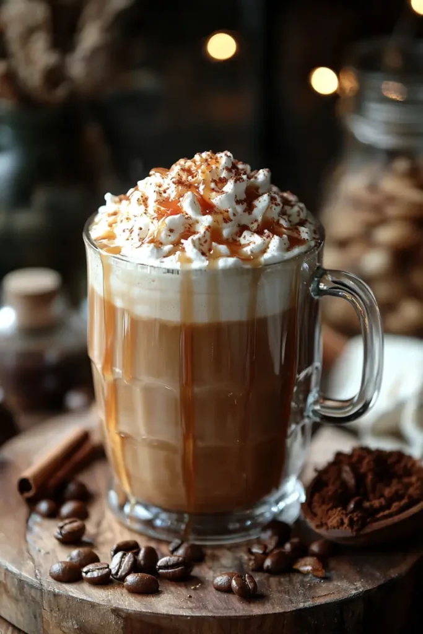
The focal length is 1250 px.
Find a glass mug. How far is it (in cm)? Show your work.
Pixel: (213, 386)
Edge pixels: (150, 533), (320, 229)
Apparent size = √((320 − 150)² + (533 − 229)²) = 348 px
Actual size ≈ 12.5 cm
Distance from the camera = focal length × actual size / apparent size = 1250 × 12.5 / 348 = 44.9 cm
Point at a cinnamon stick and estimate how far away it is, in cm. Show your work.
Pixel: (57, 464)
Edge pixels: (21, 494), (91, 438)
Apparent size = √((91 − 21)² + (494 − 438)²) = 90 px
Actual size ≈ 3.6 cm
Distance from the camera = focal length × actual size / apparent size = 1250 × 3.6 / 90 = 50.0 cm
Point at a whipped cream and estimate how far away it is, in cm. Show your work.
Pixel: (204, 216)
Edge pixels: (94, 220), (311, 216)
Apparent size = √((311 − 94)² + (220 − 216)²) = 217 px
Actual size ≈ 7.6 cm
Distance from the camera = focal length × actual size / apparent size = 1250 × 7.6 / 217 = 43.8 cm
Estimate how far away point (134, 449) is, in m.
0.463
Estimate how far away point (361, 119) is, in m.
0.666
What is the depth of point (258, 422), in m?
0.452
